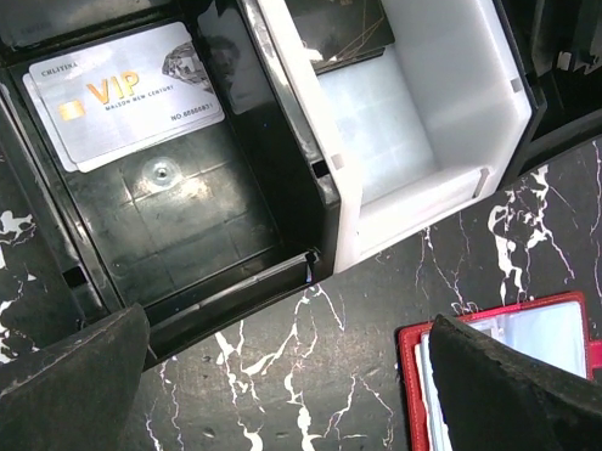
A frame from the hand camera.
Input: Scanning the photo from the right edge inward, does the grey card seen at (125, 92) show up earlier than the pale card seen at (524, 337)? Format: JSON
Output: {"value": "no"}
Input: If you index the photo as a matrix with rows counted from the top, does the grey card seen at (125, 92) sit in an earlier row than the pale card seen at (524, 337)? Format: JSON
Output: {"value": "yes"}
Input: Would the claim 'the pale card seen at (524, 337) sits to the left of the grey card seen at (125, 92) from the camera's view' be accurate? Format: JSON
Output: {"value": "no"}
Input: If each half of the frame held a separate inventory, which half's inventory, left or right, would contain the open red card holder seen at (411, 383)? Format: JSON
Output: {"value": "right"}
